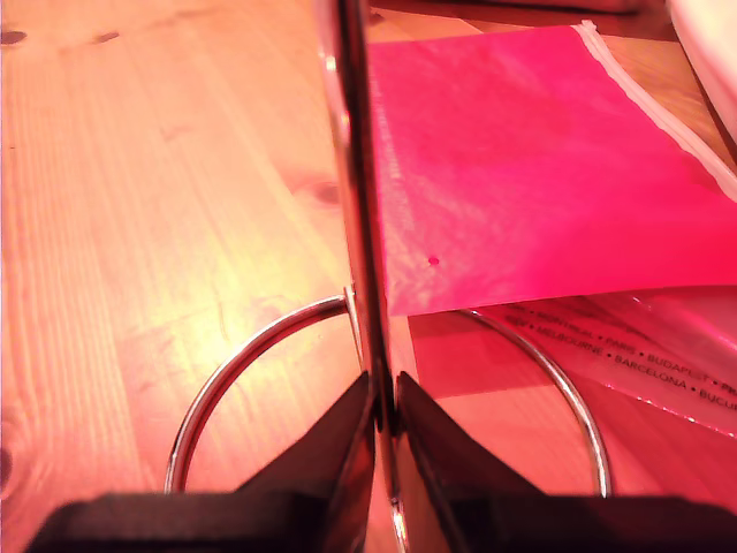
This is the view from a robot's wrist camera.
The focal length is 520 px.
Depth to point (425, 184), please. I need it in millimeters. I'd estimate 249 millimeters.
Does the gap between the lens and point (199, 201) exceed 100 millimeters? yes
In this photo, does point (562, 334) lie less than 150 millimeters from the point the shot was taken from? no
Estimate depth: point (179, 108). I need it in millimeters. 328 millimeters, roughly.
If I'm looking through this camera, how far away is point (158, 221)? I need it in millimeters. It's 255 millimeters away.
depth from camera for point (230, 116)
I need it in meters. Estimated at 0.318 meters.
